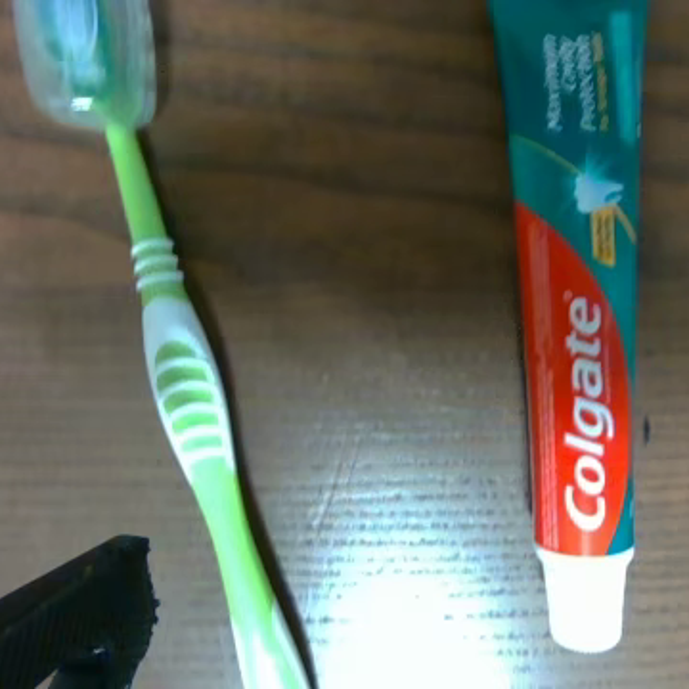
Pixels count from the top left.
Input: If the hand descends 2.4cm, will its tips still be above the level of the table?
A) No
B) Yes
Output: B
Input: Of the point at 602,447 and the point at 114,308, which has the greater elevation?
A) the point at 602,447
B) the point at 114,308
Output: A
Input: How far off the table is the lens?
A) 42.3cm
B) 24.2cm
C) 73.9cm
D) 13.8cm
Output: D
